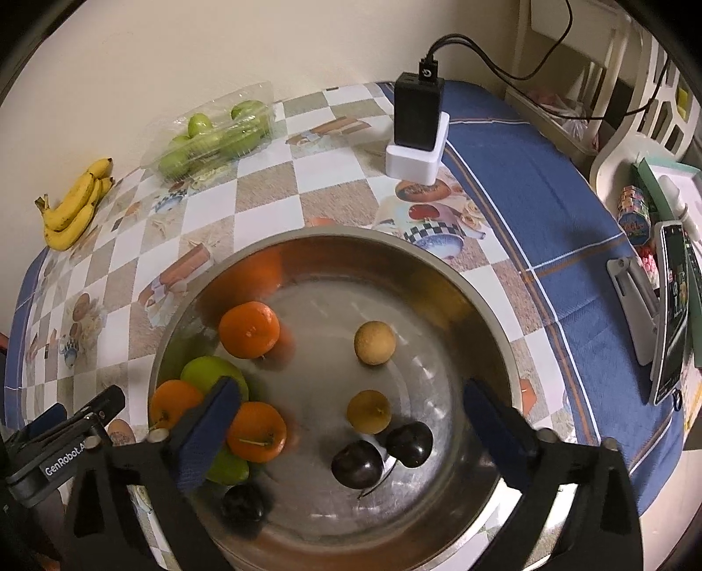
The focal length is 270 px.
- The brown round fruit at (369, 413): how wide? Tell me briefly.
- Approximately 25 mm.
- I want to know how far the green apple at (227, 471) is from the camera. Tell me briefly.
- I'd estimate 126 mm.
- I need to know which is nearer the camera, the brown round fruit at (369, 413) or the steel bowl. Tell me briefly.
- The brown round fruit is closer to the camera.
